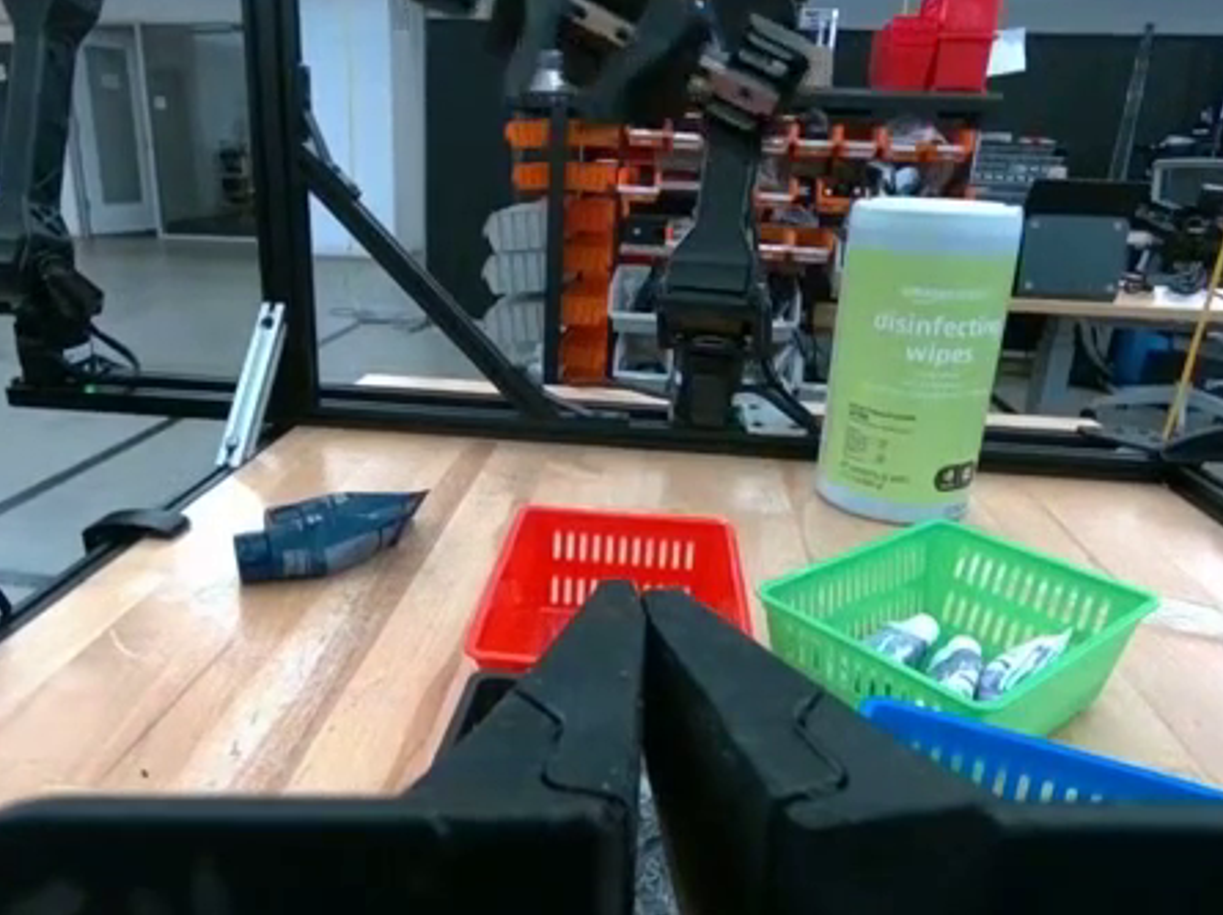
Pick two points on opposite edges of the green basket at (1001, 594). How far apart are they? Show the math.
Actual span ≈ 16.2 cm
Edges: (759, 594), (1123, 647)
Apparent span = √((1123 − 759)² + (647 − 594)²) = 368 px
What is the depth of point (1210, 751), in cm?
39.5
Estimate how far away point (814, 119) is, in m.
2.297
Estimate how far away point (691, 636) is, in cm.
8.6
